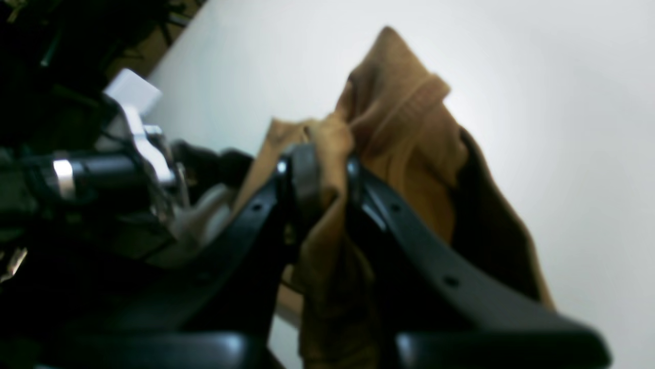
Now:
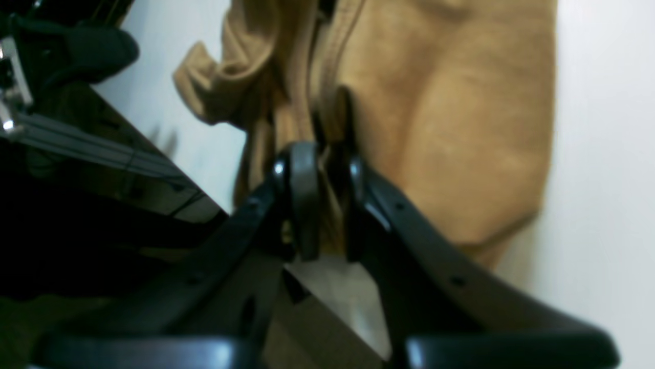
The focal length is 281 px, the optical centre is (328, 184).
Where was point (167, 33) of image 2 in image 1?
[165, 117]
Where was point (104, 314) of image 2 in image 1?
on the gripper
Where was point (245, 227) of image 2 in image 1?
on the gripper
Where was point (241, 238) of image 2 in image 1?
on the gripper
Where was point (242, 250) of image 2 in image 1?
on the gripper
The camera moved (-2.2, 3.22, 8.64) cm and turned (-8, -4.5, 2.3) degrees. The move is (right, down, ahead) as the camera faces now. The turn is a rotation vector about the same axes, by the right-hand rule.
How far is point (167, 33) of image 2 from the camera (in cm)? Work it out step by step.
Same point in image 1: (165, 117)
Lens distortion: small
Corrected for the turn = (165, 117) rotated by (8, 4.5, -2.3) degrees = (184, 84)
Shift in y = 84 - 33 = 51 px
Pixels from centre = 84 - 184 = -100 px
Depth = (focal length · move down - pixels from centre · move ahead) / shift = (281 · 3.22 - (-100) · 8.64) / 51 = (904.82 - (-864)) / 51 = 1768.82 / 51 = 34.7 cm
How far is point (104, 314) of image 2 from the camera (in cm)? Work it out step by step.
Same point in image 1: it moves with the camera, so can't triangulate
Depth by eye ≈ 4.8 cm
